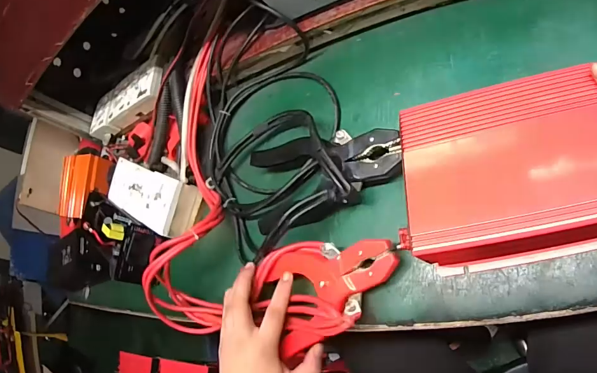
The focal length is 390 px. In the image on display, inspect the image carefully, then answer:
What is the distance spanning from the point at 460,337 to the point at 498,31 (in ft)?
2.376

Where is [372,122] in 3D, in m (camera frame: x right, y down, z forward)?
(0.087, -0.076, 0.454)

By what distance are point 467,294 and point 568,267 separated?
101mm

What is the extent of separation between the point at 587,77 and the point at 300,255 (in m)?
0.345

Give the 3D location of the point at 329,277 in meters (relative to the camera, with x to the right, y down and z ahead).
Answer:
(0.030, 0.095, 0.405)

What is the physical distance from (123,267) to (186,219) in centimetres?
14.2

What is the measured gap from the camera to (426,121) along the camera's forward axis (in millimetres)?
341

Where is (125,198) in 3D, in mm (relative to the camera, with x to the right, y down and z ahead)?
(-318, 21, 661)

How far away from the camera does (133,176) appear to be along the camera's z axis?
2.167ft

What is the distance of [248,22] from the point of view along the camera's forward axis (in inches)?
22.53

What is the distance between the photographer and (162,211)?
0.573 metres

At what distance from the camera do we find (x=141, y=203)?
0.618 metres

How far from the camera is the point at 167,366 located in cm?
81.5

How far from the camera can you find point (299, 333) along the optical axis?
1.361 feet

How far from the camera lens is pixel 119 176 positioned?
2.289 ft

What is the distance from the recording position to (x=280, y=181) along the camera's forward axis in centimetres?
52.9

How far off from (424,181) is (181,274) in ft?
1.541
